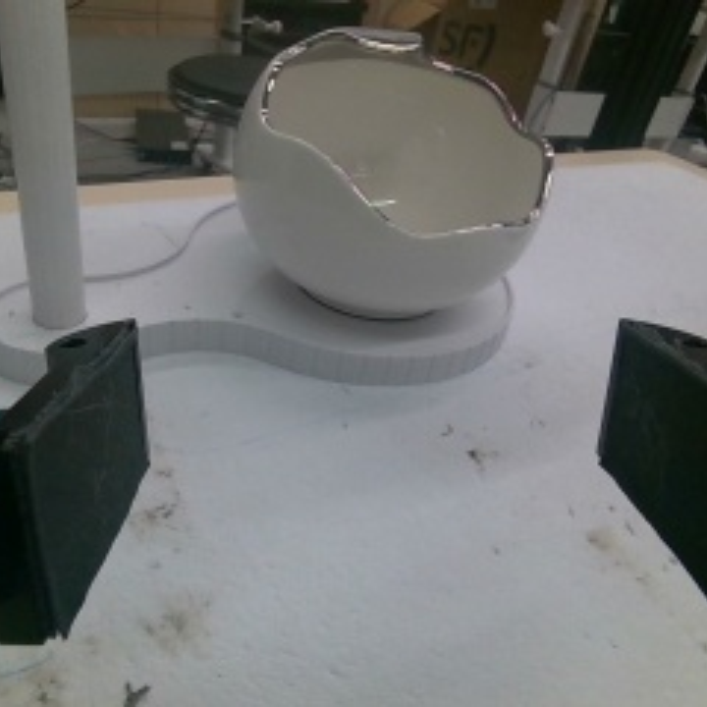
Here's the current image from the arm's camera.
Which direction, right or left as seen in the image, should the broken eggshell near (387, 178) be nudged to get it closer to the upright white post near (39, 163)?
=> left
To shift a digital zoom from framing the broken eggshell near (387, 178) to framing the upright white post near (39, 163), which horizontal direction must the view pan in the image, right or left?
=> left
